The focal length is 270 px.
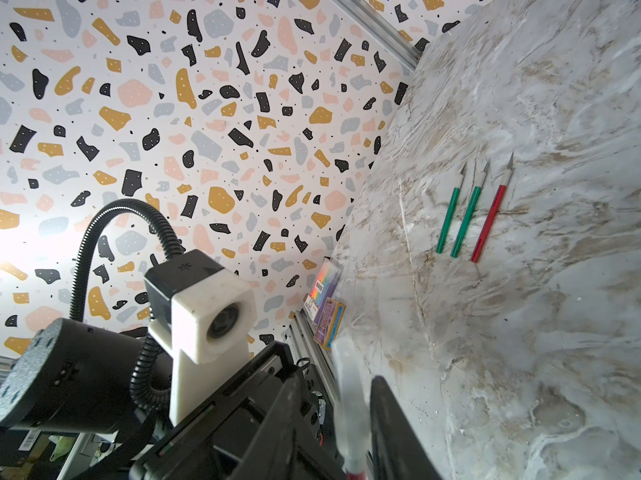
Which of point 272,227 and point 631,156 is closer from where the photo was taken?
point 631,156

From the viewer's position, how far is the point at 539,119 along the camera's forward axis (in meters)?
0.307

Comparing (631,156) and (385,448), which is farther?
(631,156)

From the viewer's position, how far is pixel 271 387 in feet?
0.535

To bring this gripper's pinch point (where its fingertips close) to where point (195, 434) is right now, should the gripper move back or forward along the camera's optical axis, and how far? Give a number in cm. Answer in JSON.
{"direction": "forward", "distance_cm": 4.8}

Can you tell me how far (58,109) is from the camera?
57.2 cm

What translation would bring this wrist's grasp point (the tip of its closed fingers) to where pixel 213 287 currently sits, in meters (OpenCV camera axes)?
(-0.057, -0.029, 0.037)

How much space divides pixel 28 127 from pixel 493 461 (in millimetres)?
893

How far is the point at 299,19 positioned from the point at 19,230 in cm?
74.2

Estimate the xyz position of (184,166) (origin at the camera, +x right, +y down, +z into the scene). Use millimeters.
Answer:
(-314, -160, 646)

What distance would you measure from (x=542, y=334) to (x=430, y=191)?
26.1cm

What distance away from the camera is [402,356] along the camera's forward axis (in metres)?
0.363

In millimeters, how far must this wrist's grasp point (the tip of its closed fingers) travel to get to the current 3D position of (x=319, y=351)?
515

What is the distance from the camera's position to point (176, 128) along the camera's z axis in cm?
62.7

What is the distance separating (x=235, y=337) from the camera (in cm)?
14.3

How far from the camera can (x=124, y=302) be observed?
0.666 meters

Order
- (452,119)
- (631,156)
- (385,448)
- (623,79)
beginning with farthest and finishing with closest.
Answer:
1. (452,119)
2. (623,79)
3. (631,156)
4. (385,448)

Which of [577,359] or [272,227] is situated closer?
[577,359]

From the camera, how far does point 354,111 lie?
0.716 metres

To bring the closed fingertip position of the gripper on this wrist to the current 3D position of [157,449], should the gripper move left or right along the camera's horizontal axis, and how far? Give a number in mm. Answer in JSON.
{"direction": "left", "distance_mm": 89}

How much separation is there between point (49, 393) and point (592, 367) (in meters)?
0.356

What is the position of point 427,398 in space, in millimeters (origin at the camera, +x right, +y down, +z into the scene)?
(125, 172, 308)

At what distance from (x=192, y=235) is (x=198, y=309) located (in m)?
0.615

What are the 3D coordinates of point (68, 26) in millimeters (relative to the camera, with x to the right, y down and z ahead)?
(-489, -390, 551)

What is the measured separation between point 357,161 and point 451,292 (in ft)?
1.624

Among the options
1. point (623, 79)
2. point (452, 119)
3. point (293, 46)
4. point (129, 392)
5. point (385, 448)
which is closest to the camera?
point (385, 448)

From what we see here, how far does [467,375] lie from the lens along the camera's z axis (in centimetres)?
27.6
